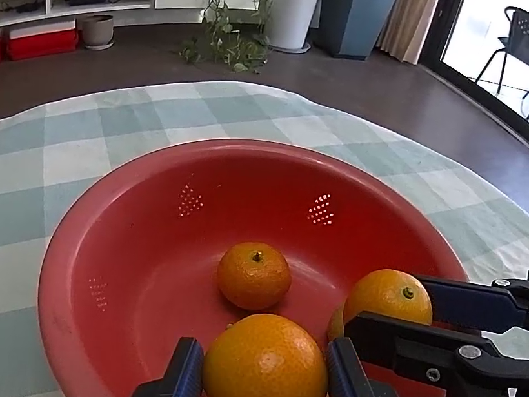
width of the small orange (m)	0.04
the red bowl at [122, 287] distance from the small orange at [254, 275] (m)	0.07
